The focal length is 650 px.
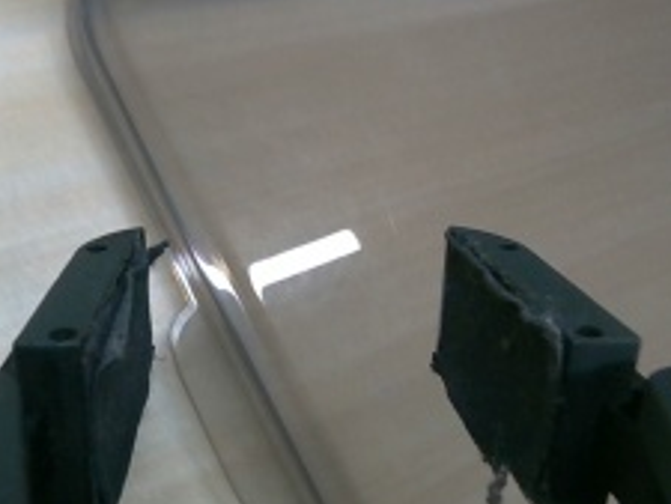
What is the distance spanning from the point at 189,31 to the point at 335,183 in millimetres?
54

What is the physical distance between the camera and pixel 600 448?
0.226ft

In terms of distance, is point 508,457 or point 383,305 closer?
point 508,457

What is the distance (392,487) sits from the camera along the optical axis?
126 millimetres

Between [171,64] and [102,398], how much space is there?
0.338ft

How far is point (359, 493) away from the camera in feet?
0.41

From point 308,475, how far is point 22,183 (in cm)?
8.0

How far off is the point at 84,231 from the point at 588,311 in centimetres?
9.4

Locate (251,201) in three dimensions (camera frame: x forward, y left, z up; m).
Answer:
(0.143, 0.019, 0.011)

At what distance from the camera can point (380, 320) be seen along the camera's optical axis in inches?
5.28

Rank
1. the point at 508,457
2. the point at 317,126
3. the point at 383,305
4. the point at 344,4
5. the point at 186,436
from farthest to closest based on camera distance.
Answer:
the point at 344,4 → the point at 317,126 → the point at 383,305 → the point at 186,436 → the point at 508,457

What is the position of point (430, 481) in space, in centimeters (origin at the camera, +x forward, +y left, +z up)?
(13.0, -1.8, -4.4)

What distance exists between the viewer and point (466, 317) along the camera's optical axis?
8.4 centimetres

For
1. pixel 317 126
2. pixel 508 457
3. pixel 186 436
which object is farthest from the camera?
pixel 317 126

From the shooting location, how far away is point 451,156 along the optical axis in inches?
6.82

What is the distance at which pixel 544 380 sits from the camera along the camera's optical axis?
2.71 inches

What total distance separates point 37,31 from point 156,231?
6.1 cm

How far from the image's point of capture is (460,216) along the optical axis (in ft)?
0.54

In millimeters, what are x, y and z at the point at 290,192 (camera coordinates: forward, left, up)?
(148, 11, 14)

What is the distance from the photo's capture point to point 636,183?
19.7 cm

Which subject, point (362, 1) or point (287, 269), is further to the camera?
point (362, 1)

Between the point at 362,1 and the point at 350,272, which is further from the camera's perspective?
the point at 362,1
